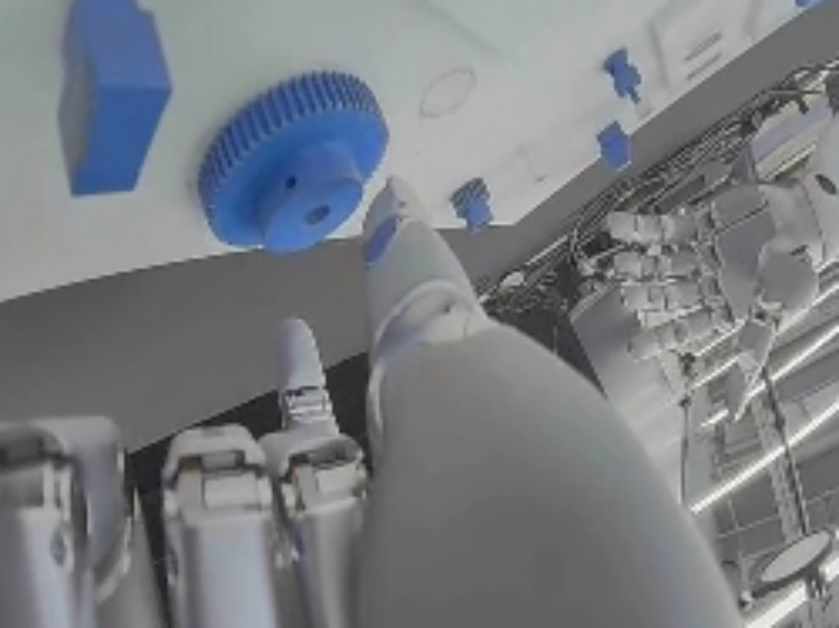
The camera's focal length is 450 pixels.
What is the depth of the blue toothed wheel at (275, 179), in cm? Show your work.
True span ≈ 5.5 cm
Edge pixels: (219, 236), (366, 89)
Span in the image = √((366 - 219)² + (236 - 89)²) = 208 px
Distance = focal length × true span / span in the image = 450 × 5.5 / 208 = 11.9 cm
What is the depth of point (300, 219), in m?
0.129
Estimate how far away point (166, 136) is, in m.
0.094
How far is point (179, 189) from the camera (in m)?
0.116
